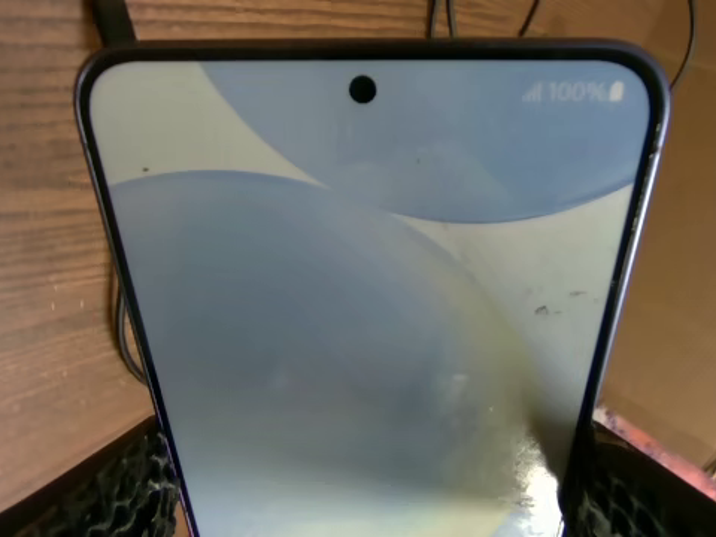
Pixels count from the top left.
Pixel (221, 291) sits 7.5 centimetres from the camera.
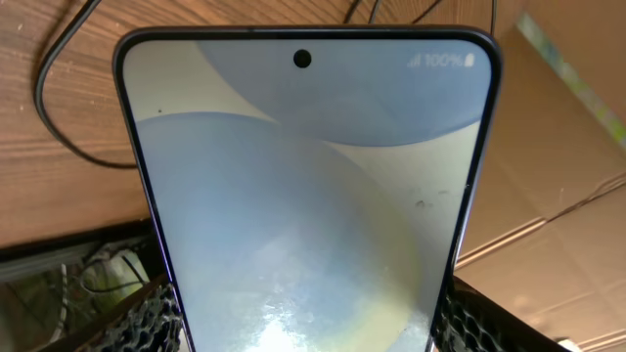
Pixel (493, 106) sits 6.2 centimetres from the camera.
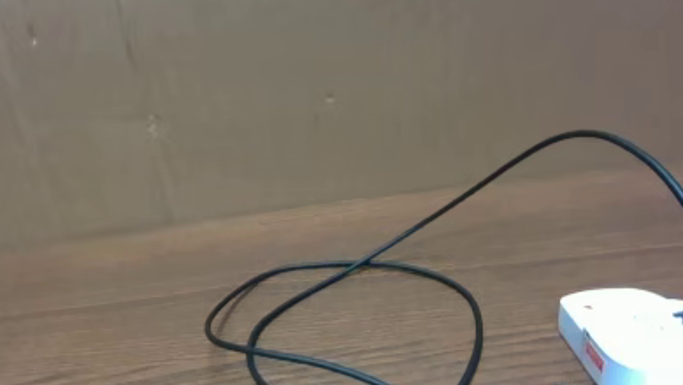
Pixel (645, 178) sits 60.2 centimetres from the camera.
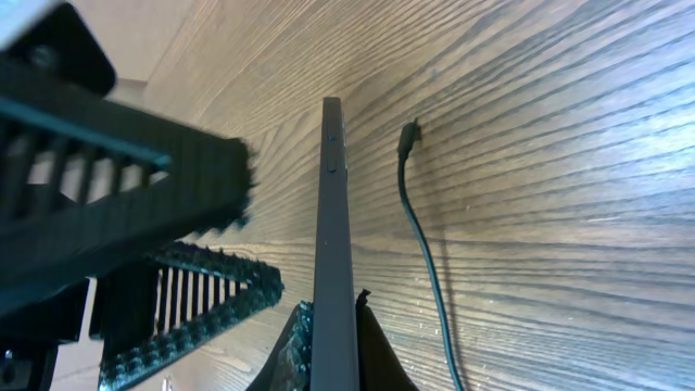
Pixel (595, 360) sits 16.7 centimetres from the camera.
